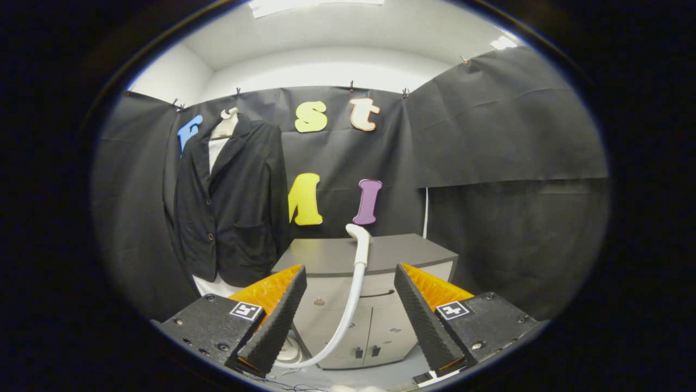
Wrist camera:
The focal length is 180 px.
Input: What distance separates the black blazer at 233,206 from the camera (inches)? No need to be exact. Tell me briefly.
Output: Close to 17 inches.
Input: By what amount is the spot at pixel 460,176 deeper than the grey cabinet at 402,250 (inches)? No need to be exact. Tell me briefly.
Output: by 6 inches
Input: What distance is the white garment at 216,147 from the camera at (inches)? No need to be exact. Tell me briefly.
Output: Depth: 17 inches.
